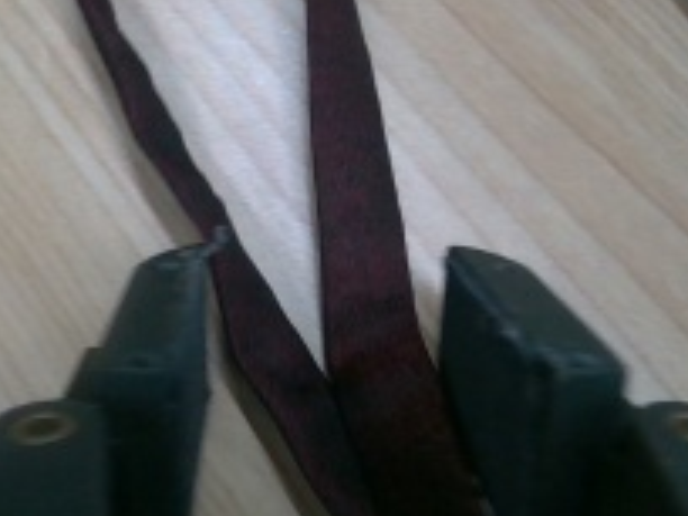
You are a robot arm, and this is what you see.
estimated depth of the point at (210, 102) (centimetres) ... 11.8
the point at (224, 153) or the point at (170, 480) nearer camera ... point at (170, 480)
3D dist the point at (575, 5) to the point at (224, 153) (centimetres) ... 6.4
the point at (62, 328) distance from lens (centimetres) ... 10.8
